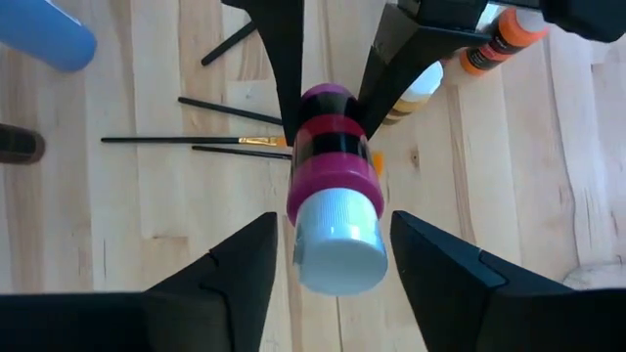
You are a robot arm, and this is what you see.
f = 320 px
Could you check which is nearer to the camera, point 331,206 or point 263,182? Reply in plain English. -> Point 331,206, I think.
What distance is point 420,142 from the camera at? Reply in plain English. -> Looks like 11.8 inches.
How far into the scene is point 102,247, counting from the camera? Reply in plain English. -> Roughly 11.5 inches.
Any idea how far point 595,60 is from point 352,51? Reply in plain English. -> Estimated: 9.3 inches.
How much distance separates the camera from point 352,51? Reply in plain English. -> That's 11.9 inches.
